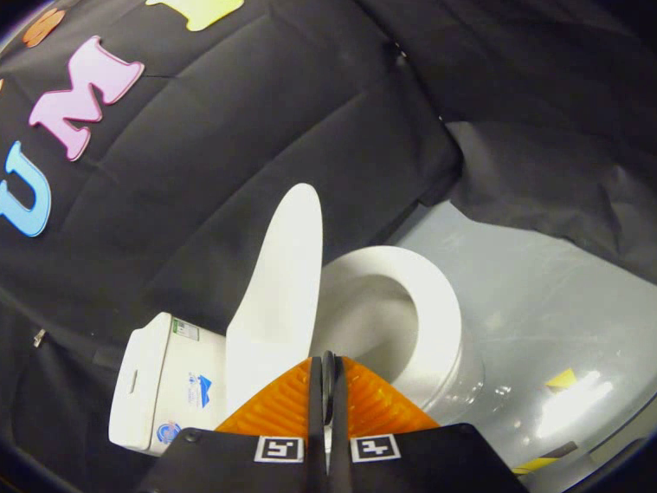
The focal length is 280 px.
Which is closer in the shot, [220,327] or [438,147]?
[438,147]

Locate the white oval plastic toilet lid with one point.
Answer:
[281, 291]

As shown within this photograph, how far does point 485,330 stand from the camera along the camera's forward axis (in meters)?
0.760

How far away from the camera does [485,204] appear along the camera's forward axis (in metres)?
1.046

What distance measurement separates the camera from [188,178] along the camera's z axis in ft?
2.356

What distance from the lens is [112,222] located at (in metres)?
0.704

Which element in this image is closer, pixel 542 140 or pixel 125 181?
pixel 542 140

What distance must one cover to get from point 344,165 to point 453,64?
50.0cm

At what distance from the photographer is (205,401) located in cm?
41.9

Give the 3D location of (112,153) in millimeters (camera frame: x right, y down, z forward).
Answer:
(-634, -310, 585)

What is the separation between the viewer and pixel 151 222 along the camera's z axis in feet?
2.480

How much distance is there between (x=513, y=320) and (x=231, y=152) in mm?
1039

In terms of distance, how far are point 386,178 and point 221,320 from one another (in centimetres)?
92.8

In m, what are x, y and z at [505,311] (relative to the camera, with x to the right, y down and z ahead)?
(0.581, 0.246, 0.755)

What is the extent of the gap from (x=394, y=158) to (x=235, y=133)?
0.523 metres

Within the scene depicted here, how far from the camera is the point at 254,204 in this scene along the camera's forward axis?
0.839 m

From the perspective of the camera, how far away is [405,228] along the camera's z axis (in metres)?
1.347

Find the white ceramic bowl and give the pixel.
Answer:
(424,308)
